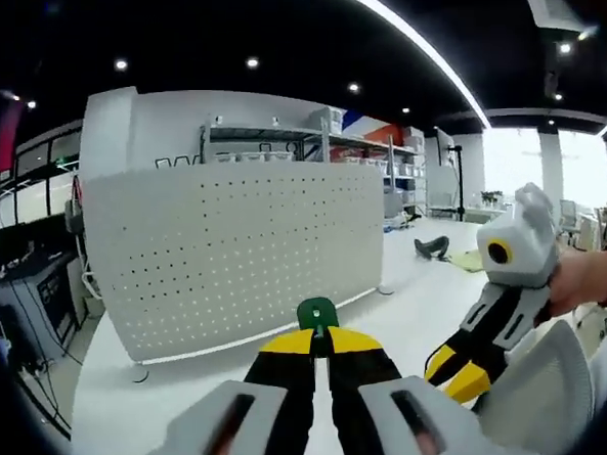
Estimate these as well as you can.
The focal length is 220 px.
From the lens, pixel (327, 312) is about 12.7 cm away.
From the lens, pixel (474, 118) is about 362.8 cm away.
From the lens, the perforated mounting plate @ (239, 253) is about 39.5 cm away.
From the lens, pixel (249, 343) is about 41.7 cm away.
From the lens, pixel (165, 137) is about 212.8 cm away.
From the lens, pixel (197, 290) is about 35.7 cm away.
